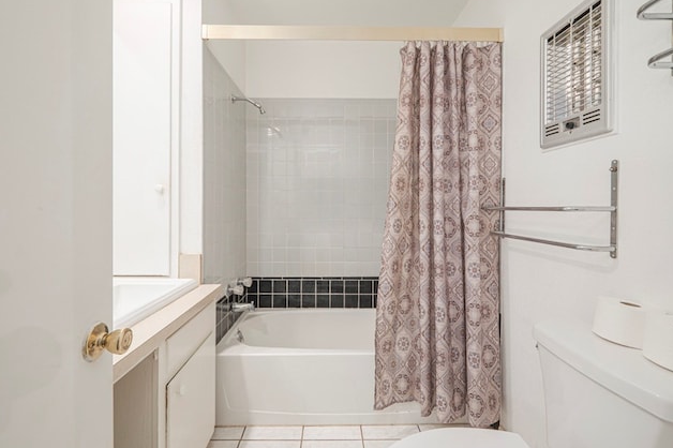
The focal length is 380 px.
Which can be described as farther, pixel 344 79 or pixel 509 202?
pixel 344 79

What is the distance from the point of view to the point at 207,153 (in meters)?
1.92

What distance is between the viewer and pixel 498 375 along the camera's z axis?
5.80 ft

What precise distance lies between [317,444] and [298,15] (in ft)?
8.41

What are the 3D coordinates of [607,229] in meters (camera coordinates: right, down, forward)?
(0.83, 0.02, 1.17)

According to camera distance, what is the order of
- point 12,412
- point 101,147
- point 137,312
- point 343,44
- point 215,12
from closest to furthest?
point 12,412, point 101,147, point 137,312, point 215,12, point 343,44

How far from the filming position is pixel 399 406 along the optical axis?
1.97 m

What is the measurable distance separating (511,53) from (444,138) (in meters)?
0.49

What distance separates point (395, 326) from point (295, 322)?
109 centimetres

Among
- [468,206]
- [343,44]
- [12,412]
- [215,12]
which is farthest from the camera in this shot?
[343,44]

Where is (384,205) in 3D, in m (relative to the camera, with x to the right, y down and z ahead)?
(0.36, -0.14, 2.84)

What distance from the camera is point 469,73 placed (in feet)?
5.77

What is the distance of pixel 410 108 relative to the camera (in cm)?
175

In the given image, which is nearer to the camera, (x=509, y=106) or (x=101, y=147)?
(x=101, y=147)

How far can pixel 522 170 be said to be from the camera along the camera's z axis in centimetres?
163

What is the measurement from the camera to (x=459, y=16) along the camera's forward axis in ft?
8.19

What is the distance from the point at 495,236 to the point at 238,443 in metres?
1.59

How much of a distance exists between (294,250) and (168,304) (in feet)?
4.65

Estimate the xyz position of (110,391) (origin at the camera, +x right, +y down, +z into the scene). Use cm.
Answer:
(-41, 31, 68)

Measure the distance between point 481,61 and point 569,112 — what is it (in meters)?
0.61

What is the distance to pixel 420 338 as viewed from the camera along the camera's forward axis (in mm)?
1748

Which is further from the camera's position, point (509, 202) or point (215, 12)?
point (215, 12)

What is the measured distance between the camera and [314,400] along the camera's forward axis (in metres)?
1.95
